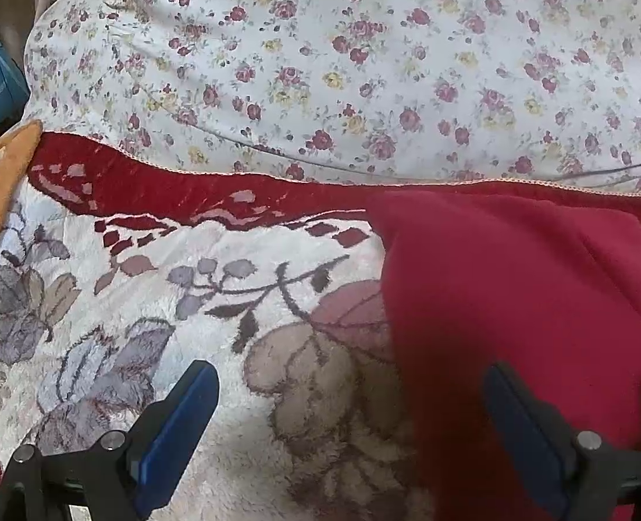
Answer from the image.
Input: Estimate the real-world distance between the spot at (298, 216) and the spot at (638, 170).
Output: Approx. 49.3cm.
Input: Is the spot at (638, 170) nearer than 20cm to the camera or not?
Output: No.
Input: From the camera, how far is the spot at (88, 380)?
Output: Approx. 20.5cm.
